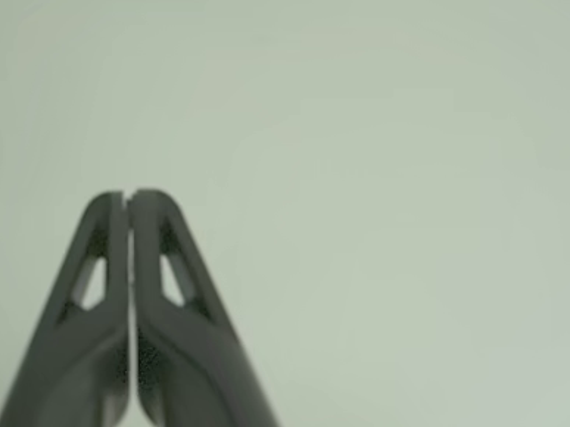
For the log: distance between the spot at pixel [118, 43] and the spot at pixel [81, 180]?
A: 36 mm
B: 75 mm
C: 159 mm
C
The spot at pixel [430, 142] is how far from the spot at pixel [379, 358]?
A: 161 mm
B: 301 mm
B
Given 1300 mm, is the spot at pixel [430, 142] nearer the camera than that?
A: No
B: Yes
B
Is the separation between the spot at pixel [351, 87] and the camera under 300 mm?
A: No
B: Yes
A
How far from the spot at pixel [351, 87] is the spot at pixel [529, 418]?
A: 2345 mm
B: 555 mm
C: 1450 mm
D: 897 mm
B
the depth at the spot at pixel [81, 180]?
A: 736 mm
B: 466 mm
A
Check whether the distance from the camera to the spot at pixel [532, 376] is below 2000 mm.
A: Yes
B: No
A
